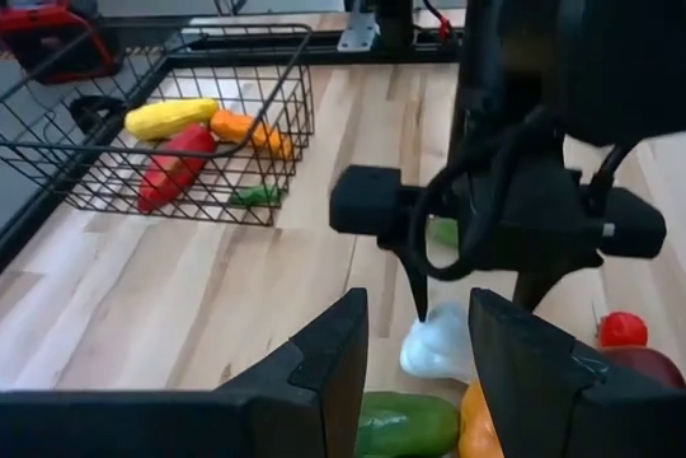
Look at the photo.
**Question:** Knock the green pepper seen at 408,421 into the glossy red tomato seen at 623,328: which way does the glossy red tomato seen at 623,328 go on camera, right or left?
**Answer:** right

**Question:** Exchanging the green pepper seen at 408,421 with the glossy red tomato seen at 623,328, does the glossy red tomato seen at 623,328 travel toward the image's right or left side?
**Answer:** left

